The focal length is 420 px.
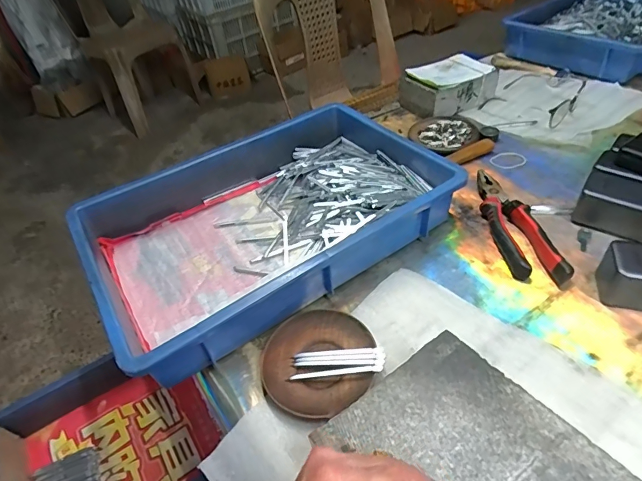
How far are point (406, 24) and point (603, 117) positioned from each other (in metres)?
1.851

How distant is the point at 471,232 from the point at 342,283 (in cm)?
18.7

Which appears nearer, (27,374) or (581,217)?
(581,217)

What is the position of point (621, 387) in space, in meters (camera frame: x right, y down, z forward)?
(0.271, 0.133, 0.380)

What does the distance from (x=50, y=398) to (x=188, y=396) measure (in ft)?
0.715

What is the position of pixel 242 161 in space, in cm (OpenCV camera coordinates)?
(-11.9, -11.9, 63.0)

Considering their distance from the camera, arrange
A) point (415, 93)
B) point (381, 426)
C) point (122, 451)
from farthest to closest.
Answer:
point (415, 93)
point (122, 451)
point (381, 426)

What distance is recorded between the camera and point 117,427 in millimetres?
696

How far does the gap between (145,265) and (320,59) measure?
2.594ft

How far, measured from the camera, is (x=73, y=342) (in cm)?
117.4

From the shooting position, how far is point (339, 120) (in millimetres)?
672

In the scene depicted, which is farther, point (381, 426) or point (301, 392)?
point (301, 392)

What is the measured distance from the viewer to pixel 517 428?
0.311 metres

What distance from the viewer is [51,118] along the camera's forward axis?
7.330 feet

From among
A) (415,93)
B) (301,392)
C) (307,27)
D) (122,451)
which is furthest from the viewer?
(307,27)

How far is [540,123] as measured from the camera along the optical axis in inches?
28.04

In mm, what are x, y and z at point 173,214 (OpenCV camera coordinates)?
(-211, -37, 602)

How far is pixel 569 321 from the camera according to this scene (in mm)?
437

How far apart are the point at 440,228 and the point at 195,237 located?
1.097 ft

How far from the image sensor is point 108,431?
69.4 centimetres

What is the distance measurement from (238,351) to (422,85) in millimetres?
549

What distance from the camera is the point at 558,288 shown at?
46.8 cm

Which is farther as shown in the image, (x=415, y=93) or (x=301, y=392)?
(x=415, y=93)
